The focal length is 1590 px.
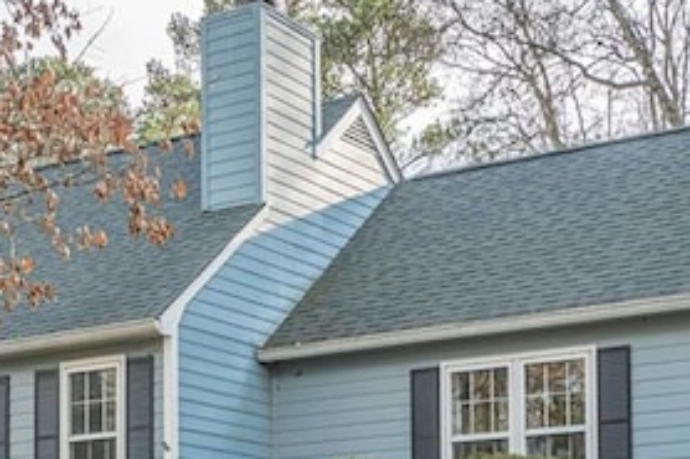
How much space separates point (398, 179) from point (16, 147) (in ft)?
26.1

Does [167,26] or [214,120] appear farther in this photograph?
[167,26]

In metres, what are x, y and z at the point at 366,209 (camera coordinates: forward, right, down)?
(17.94, 0.23, -0.22)

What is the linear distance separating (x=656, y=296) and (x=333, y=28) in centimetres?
1580

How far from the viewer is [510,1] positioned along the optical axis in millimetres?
26253

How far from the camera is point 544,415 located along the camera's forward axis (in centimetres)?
1391

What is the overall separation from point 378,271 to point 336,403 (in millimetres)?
1696

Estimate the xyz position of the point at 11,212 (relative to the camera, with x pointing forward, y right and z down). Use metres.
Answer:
(12.60, -2.67, -0.14)

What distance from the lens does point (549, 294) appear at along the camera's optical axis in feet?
46.7

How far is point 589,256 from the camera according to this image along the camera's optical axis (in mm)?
14737

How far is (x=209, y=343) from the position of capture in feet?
48.6

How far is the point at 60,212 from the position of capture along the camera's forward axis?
18154mm

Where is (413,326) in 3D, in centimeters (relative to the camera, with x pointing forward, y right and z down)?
(1459, 62, 89)

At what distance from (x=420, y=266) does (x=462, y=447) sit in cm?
239

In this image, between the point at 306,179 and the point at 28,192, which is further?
the point at 306,179

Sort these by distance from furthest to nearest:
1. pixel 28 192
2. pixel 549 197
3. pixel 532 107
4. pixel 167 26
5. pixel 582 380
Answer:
1. pixel 167 26
2. pixel 532 107
3. pixel 549 197
4. pixel 582 380
5. pixel 28 192

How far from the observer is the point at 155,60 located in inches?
1252

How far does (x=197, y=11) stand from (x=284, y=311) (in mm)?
16119

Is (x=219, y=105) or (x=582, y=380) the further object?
(x=219, y=105)

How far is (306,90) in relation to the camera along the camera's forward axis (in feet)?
55.9

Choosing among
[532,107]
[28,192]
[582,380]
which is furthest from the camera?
[532,107]

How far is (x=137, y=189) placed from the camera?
38.7 feet

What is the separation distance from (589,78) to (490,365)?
41.7ft
